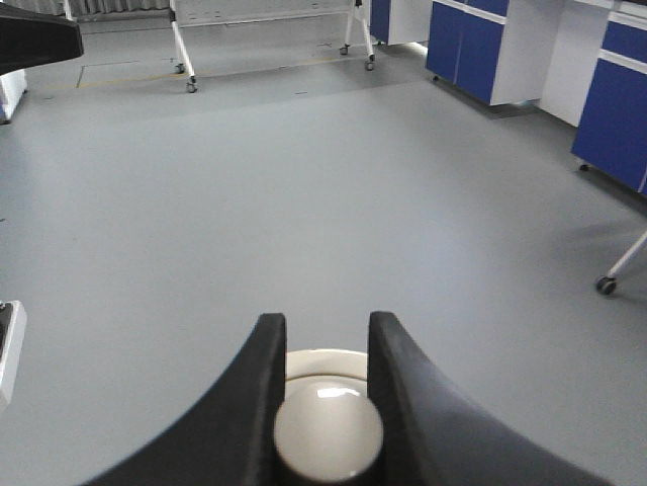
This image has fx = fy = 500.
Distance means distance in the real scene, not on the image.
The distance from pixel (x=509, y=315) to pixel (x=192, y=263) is 1.06 metres.
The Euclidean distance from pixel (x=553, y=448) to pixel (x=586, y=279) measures 0.70 metres.
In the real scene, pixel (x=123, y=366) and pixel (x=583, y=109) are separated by 2.02 metres, point to point.
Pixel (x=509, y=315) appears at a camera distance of 1.55 metres.
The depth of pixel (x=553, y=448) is 1.19 metres.
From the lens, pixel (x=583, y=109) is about 2.16 metres away.
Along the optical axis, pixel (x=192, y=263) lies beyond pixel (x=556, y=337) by 0.29 metres.
